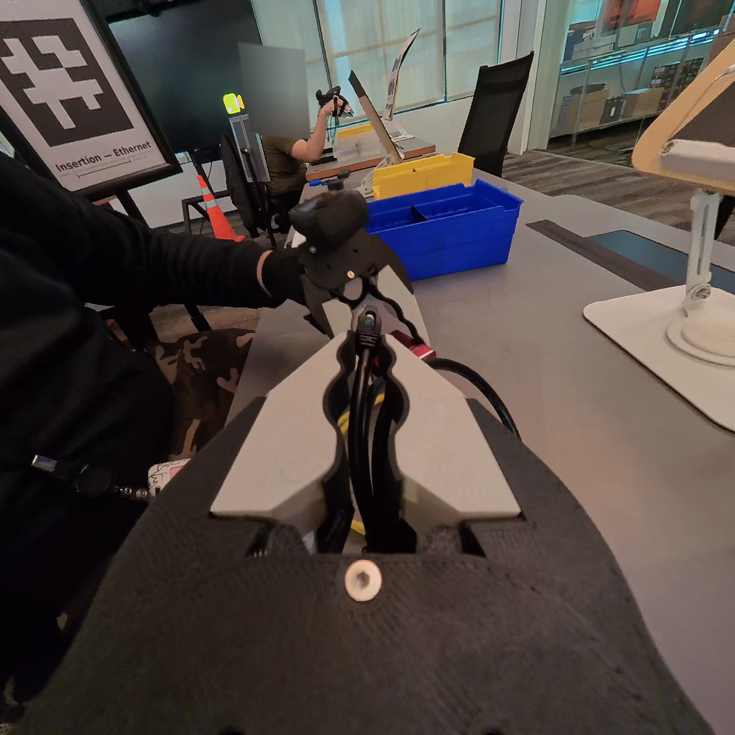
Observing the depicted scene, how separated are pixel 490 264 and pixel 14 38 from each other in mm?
851

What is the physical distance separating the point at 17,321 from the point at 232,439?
1.023 ft

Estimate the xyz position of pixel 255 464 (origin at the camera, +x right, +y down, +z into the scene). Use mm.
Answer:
(-27, 23, 73)

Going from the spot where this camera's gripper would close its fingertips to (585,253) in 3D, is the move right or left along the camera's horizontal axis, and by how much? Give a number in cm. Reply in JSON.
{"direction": "right", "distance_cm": 37.4}

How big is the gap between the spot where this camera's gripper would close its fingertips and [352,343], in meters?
0.025

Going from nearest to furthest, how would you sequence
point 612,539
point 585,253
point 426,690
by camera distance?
point 426,690 < point 612,539 < point 585,253

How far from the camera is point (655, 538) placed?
0.697 ft

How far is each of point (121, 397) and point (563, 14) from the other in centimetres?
590.4

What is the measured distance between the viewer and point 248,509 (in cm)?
6.4

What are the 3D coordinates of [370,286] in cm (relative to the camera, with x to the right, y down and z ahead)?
(0.3, -8.5, 32.6)

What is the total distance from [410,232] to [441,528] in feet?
1.661

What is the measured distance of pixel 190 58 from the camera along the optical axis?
276.7cm

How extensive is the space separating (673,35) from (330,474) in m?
6.429

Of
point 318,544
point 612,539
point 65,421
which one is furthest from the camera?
point 65,421

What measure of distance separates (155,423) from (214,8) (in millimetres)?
3967

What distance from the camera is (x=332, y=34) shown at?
3.827 m

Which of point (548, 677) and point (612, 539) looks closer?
point (548, 677)

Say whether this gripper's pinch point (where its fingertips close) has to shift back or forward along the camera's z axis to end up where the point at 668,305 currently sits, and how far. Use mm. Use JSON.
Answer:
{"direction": "forward", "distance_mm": 233}

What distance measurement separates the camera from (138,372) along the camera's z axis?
0.350 m

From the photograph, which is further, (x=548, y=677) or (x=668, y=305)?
(x=668, y=305)

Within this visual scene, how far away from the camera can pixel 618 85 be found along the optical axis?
155.80 inches

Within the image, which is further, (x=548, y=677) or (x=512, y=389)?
(x=512, y=389)

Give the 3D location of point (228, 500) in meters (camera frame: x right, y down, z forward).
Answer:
(-0.029, 0.028, 0.065)

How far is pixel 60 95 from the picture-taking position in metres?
0.538

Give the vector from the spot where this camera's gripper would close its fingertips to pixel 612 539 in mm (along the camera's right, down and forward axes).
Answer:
(172, 135, 64)

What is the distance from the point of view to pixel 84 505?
0.259 m

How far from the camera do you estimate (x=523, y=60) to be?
4.039ft
